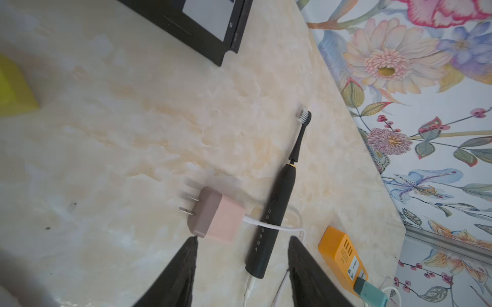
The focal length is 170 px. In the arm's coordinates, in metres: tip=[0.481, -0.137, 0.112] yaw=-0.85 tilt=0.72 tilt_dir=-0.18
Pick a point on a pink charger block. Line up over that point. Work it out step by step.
Pink charger block: pixel (216, 221)
Going straight down, the gripper lands at: (188, 198)
Gap right in the image ≈ 0.017 m
Gap up in the image ≈ -0.017 m
Image right, in the arm's axes = (cos(yaw), sin(yaw)) = (cos(-0.85), sin(-0.85)) = (0.660, -0.751)
Image up, in the arm's axes = (-sin(yaw), cos(yaw)) = (0.751, 0.660)
Move = gap right · image right + gap up · image up = 0.017 · (0.660, -0.751) + (-0.017) · (0.751, 0.660) = (-0.002, -0.024) m
Target = tip + move = (0.481, -0.137) + (-0.002, -0.024) = (0.479, -0.161) m
Distance to move = √((-0.002)² + (-0.024)²) = 0.024 m
Already lined up (within 0.02 m)? 0.024 ≥ 0.02, so no
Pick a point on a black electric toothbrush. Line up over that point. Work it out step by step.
Black electric toothbrush: pixel (265, 237)
Going straight down, the gripper lands at: (188, 198)
Gap right in the image ≈ 0.087 m
Gap up in the image ≈ -0.057 m
Image right, in the arm's axes = (cos(yaw), sin(yaw)) = (cos(-0.85), sin(-0.85)) = (0.660, -0.751)
Image up, in the arm's axes = (-sin(yaw), cos(yaw)) = (0.751, 0.660)
Move = gap right · image right + gap up · image up = 0.087 · (0.660, -0.751) + (-0.057) · (0.751, 0.660) = (0.015, -0.103) m
Target = tip + move = (0.481, -0.137) + (0.015, -0.103) = (0.496, -0.240) m
Distance to move = √(0.015² + (-0.103)²) = 0.104 m
Already lined up (within 0.02 m)? 0.104 ≥ 0.02, so no
